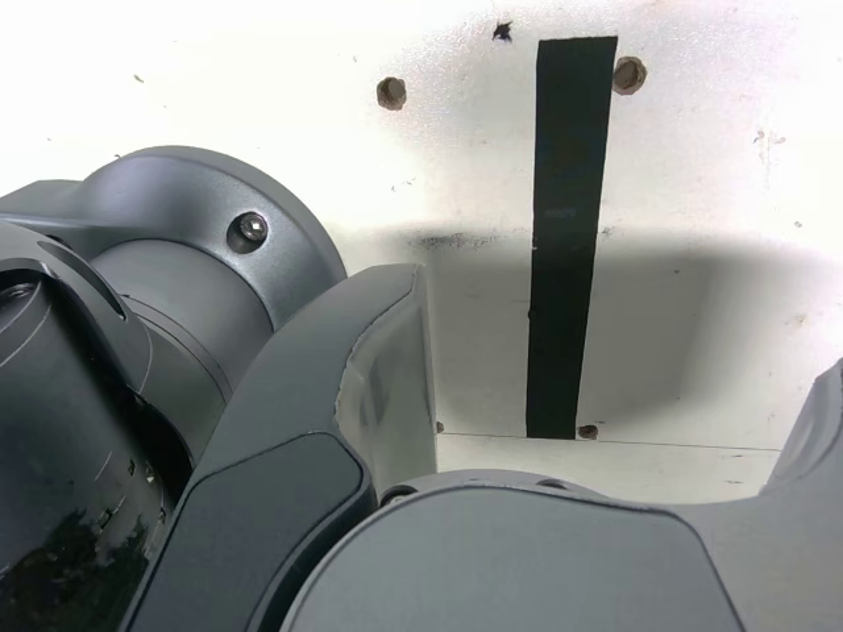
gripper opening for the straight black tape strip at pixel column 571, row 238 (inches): 0.8
